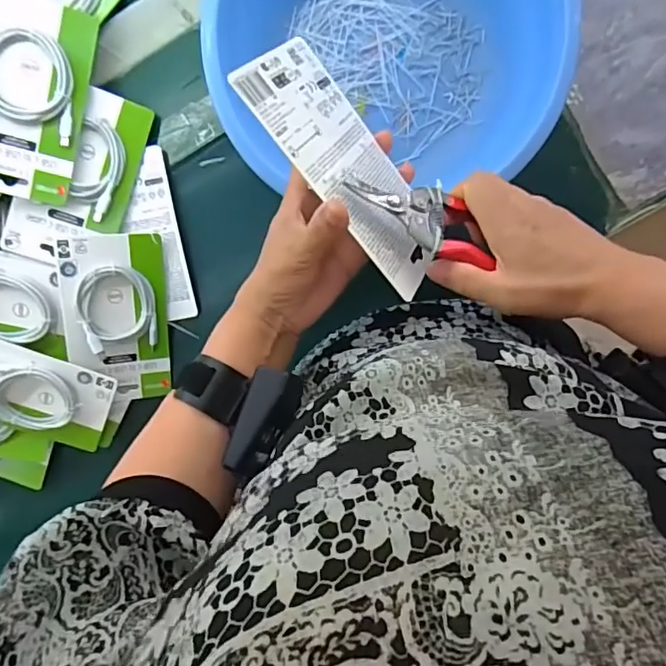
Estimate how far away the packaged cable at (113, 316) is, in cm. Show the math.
Edge pixels: (116, 234), (128, 398)
Actual size ≈ 17.1 cm
Size in pixels = √((128 − 116)² + (398 − 234)²) = 164 px
Focal length ≈ 550 px
Depth = focal length × actual size ÷ size in pixels = 550 × 17.1 ÷ 164 = 57.3 cm
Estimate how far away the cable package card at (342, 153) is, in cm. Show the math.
Edge pixels: (254, 58), (425, 275)
Actual size ≈ 19.1 cm
Size in pixels = √((425 − 254)² + (275 − 58)²) = 276 px
Depth = focal length × actual size ÷ size in pixels = 550 × 19.1 ÷ 276 = 38.1 cm
